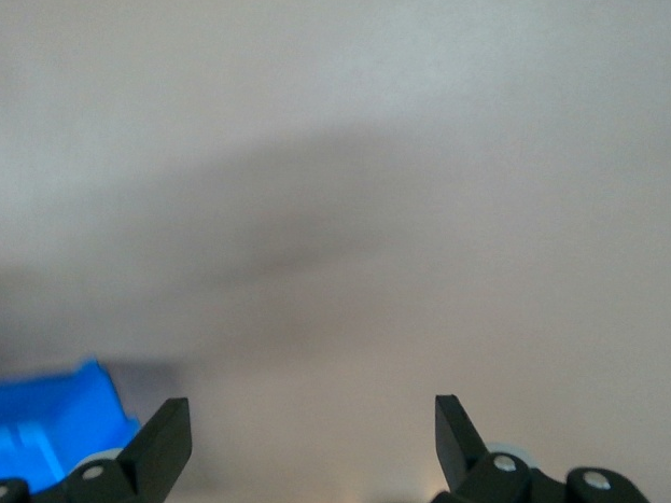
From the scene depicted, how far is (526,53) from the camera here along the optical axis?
1.482 feet

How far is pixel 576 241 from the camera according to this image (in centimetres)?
52.1

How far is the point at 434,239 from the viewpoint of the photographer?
535mm

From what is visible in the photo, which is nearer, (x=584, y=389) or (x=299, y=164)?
(x=299, y=164)

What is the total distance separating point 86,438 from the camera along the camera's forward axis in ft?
1.877

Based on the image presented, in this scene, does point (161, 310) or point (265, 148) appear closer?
point (265, 148)

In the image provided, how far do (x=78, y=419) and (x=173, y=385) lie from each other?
0.131m

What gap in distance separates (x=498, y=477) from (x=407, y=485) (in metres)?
0.680

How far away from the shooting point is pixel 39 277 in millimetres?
601

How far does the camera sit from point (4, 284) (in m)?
0.610

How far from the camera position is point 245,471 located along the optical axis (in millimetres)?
702

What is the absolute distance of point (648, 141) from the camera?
47.3 cm

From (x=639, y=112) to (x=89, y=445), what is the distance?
0.814 m

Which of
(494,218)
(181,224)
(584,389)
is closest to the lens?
(494,218)

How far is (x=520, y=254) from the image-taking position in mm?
533

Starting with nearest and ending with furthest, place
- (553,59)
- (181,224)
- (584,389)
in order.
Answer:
1. (553,59)
2. (181,224)
3. (584,389)

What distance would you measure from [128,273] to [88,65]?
268mm

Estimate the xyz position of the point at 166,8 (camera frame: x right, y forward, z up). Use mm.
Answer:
(-190, 465, 273)

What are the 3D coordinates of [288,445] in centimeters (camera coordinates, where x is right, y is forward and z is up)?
(-7.7, 67.4, -31.4)

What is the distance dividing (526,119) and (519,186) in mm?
79

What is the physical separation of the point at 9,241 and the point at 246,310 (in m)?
0.345

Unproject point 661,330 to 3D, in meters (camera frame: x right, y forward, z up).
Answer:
(0.442, 0.553, -0.107)

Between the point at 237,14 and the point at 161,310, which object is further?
the point at 161,310
